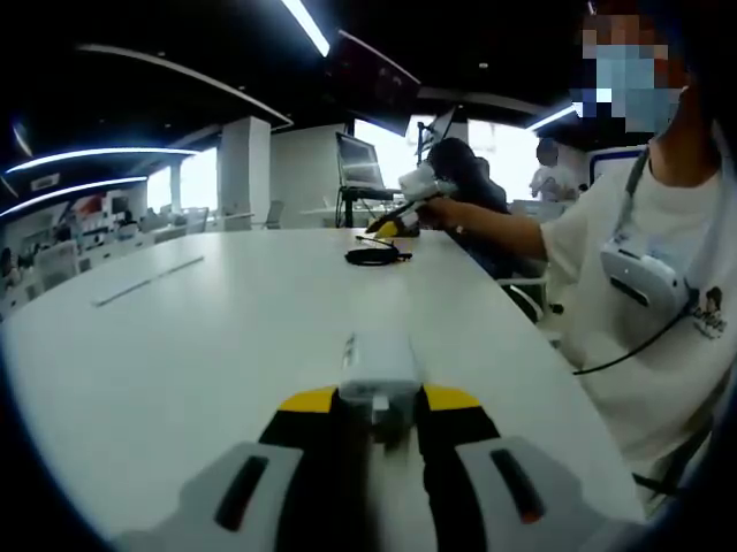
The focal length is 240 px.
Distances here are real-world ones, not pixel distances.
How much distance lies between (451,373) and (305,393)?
0.093 metres

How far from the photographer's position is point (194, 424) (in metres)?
0.087

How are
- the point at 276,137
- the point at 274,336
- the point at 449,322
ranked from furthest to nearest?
the point at 276,137 > the point at 449,322 > the point at 274,336

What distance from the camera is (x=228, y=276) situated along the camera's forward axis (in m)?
0.338

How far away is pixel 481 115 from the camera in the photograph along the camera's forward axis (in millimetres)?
3796

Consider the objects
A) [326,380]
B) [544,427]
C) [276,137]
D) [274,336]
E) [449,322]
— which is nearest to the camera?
[544,427]

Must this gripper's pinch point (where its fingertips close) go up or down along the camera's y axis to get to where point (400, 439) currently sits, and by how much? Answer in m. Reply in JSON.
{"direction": "down", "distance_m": 0.028}

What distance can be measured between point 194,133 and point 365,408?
20.283 ft

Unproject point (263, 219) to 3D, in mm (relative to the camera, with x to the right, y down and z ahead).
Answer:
(-2064, -1073, 4105)

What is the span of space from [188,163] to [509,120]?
25.627ft

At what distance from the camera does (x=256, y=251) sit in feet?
1.682

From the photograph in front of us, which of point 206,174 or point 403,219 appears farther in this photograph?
point 206,174

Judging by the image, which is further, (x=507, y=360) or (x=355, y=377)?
(x=507, y=360)

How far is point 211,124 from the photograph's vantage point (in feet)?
11.282

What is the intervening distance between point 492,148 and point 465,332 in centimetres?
522.2

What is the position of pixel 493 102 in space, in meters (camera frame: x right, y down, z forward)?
(2.136, -3.123, 3.144)

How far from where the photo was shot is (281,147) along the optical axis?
14.342ft

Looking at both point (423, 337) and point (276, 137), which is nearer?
point (423, 337)

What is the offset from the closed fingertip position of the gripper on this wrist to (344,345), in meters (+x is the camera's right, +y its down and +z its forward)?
(-0.019, 0.001, 0.052)

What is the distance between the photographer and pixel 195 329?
18.3 cm

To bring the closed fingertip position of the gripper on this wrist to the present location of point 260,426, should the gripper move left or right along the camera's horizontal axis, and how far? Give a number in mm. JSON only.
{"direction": "left", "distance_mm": 56}

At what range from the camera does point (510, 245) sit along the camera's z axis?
18.59 inches

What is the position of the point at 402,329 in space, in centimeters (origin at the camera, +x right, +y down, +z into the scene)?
(2.3, 4.4, 19.9)

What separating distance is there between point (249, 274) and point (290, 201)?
477.3 centimetres

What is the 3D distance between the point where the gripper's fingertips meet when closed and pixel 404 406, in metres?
0.029

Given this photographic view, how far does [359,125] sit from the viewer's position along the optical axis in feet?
13.505

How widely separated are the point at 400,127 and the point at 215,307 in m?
1.175
